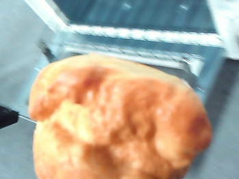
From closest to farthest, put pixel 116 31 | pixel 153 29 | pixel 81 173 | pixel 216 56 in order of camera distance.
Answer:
pixel 81 173 → pixel 216 56 → pixel 153 29 → pixel 116 31

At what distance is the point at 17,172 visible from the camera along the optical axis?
1.512 feet

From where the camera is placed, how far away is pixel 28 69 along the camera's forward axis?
58.8cm

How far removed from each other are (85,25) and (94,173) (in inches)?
17.54

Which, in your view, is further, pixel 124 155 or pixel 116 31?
pixel 116 31

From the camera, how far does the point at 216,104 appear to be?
1.233 ft

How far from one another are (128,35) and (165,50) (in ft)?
0.208

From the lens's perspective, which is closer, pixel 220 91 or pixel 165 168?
pixel 165 168

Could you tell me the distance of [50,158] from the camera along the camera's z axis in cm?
7.5

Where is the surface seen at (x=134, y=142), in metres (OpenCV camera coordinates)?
(0.004, 0.013, 0.076)

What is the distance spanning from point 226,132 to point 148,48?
160mm

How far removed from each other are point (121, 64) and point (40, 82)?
0.93 inches

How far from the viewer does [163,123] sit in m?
0.075

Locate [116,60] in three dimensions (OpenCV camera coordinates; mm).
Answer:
(-1, -9, 94)

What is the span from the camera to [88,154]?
0.073 meters

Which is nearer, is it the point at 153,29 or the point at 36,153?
the point at 36,153

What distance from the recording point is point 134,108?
0.075m

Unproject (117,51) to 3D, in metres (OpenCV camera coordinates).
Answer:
(-0.002, -0.058, 0.476)

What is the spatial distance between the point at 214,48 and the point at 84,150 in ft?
1.073

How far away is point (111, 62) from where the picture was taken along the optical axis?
0.090 meters

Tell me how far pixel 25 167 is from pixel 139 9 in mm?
298

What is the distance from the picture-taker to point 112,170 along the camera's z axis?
0.075 meters

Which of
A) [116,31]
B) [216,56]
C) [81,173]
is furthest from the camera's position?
[116,31]
